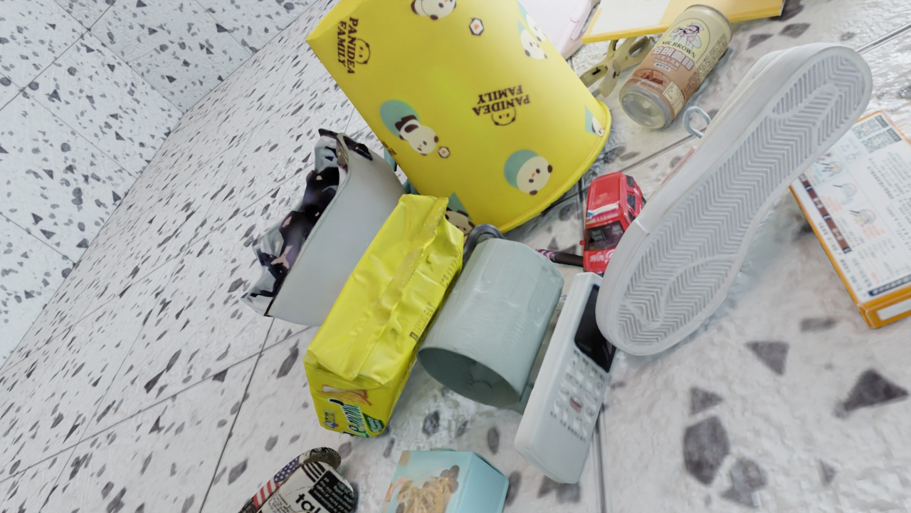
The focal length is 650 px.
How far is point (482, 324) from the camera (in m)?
0.46
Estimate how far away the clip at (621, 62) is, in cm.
74.7
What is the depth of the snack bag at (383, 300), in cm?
56.3
